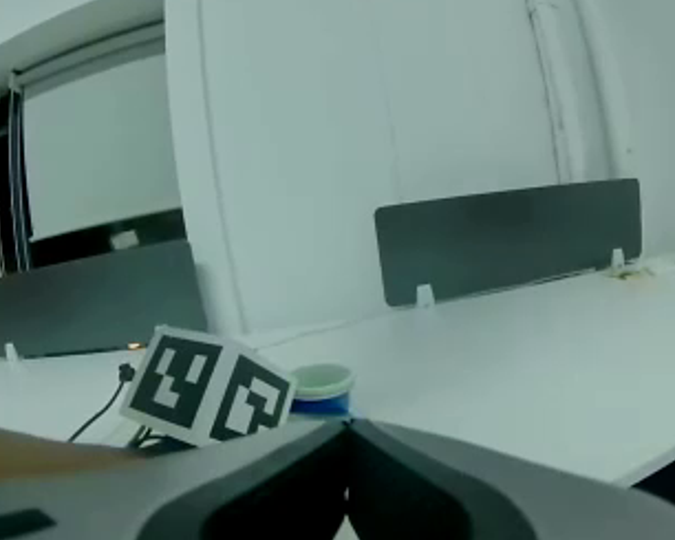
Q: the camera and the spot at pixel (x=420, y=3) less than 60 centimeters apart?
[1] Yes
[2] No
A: 2
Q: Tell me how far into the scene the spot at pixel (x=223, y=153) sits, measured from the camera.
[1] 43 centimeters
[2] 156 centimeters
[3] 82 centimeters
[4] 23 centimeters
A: 3
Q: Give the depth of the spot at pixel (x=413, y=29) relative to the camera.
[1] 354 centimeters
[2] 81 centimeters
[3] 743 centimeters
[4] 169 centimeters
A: 2
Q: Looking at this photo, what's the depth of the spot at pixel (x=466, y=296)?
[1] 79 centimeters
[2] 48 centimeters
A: 1
